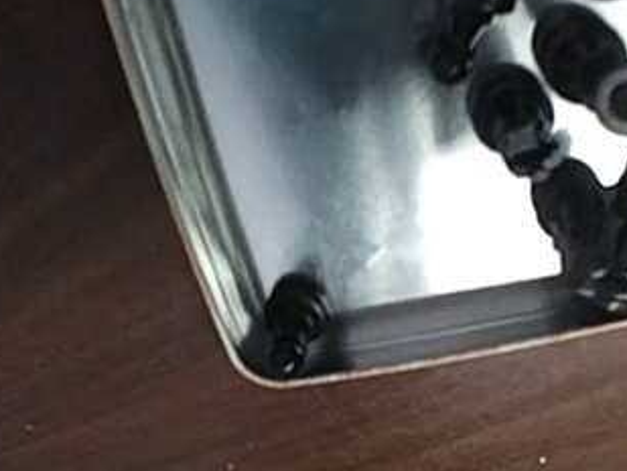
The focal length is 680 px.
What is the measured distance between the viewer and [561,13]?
0.126 m

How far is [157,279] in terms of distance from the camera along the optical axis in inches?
6.72

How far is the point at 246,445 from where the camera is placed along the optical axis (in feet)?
0.631

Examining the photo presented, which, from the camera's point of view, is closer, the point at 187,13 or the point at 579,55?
the point at 579,55

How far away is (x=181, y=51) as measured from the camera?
142 mm

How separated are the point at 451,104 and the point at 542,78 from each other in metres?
0.020

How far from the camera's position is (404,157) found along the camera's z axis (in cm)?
14.7

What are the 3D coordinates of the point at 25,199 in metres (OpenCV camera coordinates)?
(-0.074, -0.008, 0.166)

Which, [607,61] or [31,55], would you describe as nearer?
[607,61]

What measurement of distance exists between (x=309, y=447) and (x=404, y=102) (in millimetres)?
102

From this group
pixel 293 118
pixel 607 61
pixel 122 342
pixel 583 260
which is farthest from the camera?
pixel 122 342

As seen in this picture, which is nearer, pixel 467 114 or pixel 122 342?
pixel 467 114

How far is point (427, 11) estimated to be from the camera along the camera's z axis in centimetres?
13.2

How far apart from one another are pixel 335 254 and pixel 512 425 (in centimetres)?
7.0

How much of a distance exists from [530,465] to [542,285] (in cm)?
6.3

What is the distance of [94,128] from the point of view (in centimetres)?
15.5

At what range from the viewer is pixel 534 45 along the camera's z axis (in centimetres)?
13.1

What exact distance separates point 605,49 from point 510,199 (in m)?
0.042

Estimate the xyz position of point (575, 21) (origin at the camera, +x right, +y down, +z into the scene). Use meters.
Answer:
(0.052, -0.042, 0.124)

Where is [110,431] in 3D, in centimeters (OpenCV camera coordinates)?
(-6.2, 6.0, 19.9)

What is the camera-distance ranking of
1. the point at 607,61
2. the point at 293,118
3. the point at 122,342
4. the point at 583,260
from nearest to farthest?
the point at 607,61, the point at 583,260, the point at 293,118, the point at 122,342

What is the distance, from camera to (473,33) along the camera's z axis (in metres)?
0.124

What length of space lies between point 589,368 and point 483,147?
6.8cm
